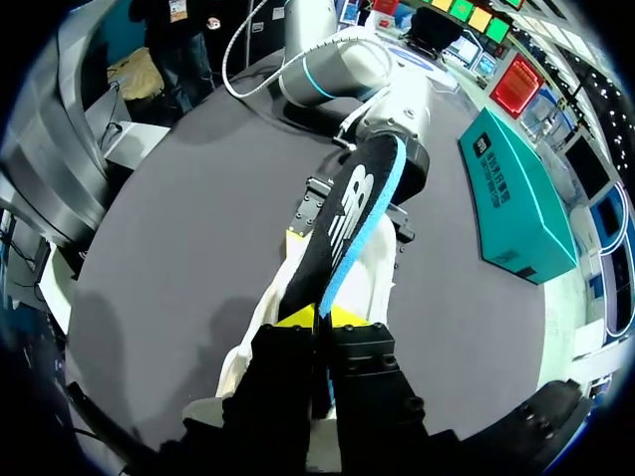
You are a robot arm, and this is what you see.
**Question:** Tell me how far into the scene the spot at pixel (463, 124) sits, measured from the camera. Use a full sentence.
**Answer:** The camera's distance to the spot at pixel (463, 124) comes out to 20.5 inches.

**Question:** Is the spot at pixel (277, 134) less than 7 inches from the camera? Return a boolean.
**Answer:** False

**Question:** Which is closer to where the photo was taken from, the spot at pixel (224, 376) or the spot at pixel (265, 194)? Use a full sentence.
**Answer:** Weighing the spot at pixel (224, 376) against the spot at pixel (265, 194) for camera distance, the nearer is the spot at pixel (224, 376).

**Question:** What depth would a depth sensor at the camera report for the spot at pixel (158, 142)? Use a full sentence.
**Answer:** Along the camera's viewing axis, the spot at pixel (158, 142) is 10.6 inches out.

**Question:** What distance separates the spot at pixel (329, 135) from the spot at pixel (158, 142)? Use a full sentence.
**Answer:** Measured in 3D, the distance from the spot at pixel (329, 135) to the spot at pixel (158, 142) is 12.4 inches.

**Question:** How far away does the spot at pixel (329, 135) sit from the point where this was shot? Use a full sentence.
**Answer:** The depth of the spot at pixel (329, 135) is 13.3 inches.

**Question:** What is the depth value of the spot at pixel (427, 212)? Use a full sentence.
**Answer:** Measured from the camera, the spot at pixel (427, 212) is 12.1 inches away.

